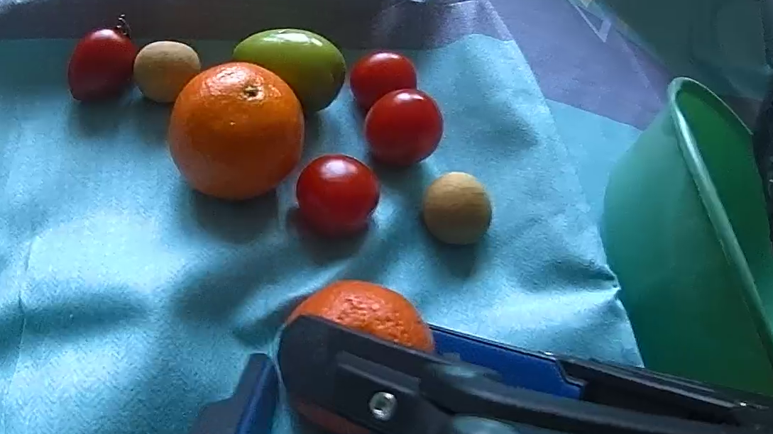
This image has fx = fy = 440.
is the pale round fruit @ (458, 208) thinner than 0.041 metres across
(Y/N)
Y

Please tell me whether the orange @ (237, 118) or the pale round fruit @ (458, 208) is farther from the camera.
pale round fruit

